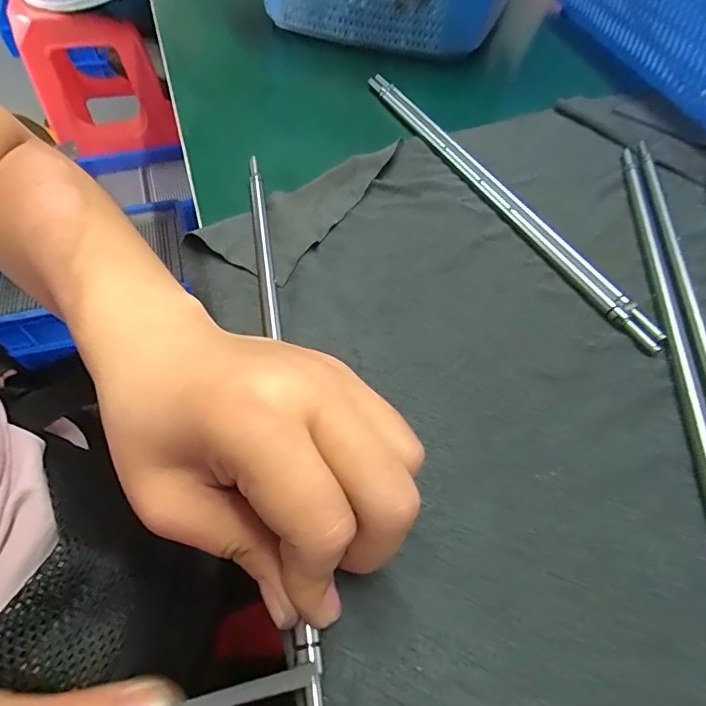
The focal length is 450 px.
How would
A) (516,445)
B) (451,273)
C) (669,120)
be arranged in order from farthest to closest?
1. (669,120)
2. (451,273)
3. (516,445)

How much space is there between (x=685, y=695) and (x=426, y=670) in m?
0.08

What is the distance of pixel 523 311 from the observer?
223mm

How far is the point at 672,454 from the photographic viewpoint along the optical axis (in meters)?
0.18

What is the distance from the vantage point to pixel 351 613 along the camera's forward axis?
5.63 inches

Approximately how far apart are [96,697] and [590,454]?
0.19 metres

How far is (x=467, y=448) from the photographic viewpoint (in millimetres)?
177

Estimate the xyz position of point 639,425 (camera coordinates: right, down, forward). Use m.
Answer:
(0.117, 0.030, 0.185)

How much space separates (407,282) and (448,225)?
0.173 feet

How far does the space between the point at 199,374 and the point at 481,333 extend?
5.32 inches

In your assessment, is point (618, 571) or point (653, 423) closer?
point (618, 571)

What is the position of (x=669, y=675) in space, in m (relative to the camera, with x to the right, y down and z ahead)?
(0.095, 0.097, 0.136)

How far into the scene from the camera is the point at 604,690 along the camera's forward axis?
0.13m

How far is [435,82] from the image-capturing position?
399 mm

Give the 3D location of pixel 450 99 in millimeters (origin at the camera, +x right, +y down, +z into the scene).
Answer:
(87, -226, 403)

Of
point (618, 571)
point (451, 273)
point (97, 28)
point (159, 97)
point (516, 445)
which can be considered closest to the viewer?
point (618, 571)

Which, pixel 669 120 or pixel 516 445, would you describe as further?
pixel 669 120

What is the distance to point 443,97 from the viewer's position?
40.4 cm

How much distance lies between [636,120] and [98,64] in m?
1.67

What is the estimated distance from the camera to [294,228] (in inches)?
9.57

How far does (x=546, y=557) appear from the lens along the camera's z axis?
6.09 inches

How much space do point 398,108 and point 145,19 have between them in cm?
102.1

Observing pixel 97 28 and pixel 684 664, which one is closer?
pixel 684 664
